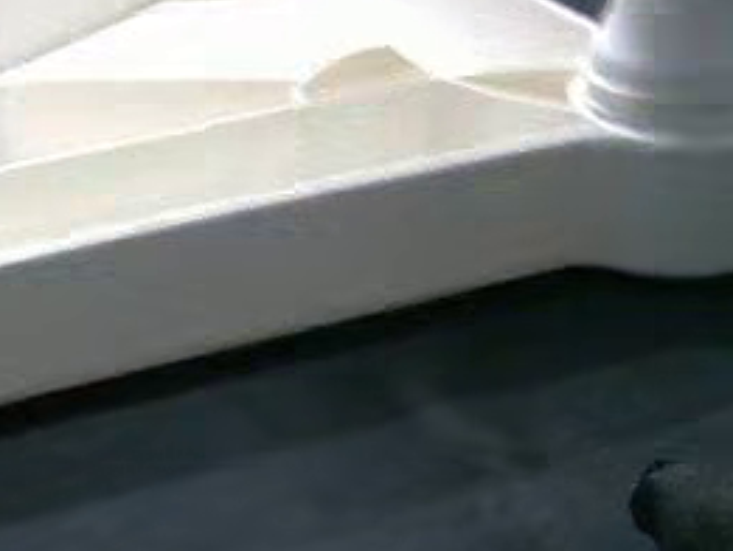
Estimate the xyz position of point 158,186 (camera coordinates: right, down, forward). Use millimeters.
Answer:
(-44, -19, 242)

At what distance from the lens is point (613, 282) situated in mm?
253

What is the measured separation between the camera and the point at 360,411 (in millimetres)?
214

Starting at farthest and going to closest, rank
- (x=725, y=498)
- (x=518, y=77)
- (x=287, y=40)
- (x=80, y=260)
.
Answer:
(x=287, y=40), (x=518, y=77), (x=80, y=260), (x=725, y=498)

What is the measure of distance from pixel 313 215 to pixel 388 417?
4.2cm

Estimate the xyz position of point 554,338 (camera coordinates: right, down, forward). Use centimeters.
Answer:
(3.7, 1.3, 23.5)

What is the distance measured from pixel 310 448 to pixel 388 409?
18 mm

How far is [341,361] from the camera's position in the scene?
0.751 ft

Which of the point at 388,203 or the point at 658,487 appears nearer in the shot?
the point at 658,487

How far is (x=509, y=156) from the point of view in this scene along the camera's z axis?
231mm

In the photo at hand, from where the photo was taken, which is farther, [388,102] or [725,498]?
[388,102]

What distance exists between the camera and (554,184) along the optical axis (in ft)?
0.784

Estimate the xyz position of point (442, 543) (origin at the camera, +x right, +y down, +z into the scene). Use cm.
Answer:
(1.2, 4.3, 18.1)

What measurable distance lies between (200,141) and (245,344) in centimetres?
4.4

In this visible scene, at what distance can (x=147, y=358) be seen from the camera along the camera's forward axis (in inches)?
8.81

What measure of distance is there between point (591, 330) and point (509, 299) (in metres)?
0.020

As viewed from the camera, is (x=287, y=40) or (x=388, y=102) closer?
(x=388, y=102)

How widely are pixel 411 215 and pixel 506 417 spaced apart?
0.045m

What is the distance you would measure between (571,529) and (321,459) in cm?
4.5

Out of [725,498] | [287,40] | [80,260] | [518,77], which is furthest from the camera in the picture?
[287,40]

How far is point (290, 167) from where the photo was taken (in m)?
0.249

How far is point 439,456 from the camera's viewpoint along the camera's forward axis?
0.661 ft

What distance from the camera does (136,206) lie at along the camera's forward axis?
242mm
